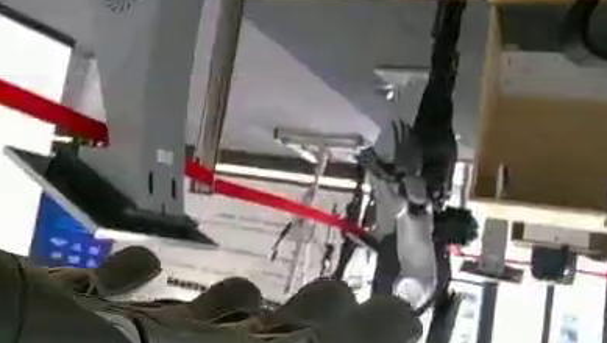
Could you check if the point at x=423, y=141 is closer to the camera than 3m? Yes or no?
Yes.
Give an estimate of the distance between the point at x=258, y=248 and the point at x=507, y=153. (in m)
That's roughly 5.31m.
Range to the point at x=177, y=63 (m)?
It's roughly 1.52m from the lens.
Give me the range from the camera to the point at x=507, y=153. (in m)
About 2.69m from the camera.
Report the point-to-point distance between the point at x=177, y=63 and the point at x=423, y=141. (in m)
It comes to 0.87m.
